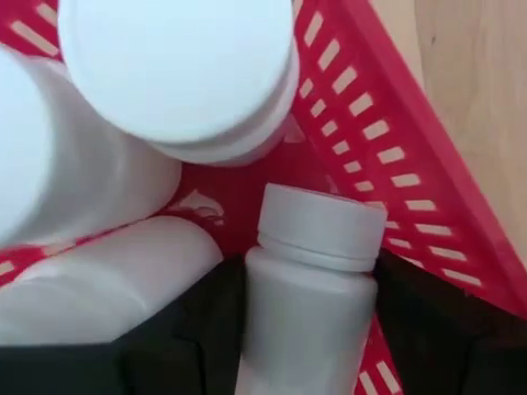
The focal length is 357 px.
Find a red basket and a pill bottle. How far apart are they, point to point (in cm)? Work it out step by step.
Red basket: pixel (400, 165), depth ≈ 8.3 cm
Pill bottle: pixel (309, 297), depth ≈ 8.1 cm
Difference across the image ≈ 3.7 cm
Depth difference = 8.3 - 8.1 = 0.2 cm
Straight-line distance = sqrt(difference across the image^2 + depth difference^2) = sqrt(3.7^2 + 0.2^2) = 3.7 cm
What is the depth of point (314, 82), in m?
0.095
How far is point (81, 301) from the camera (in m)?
0.061
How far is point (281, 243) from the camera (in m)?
0.085
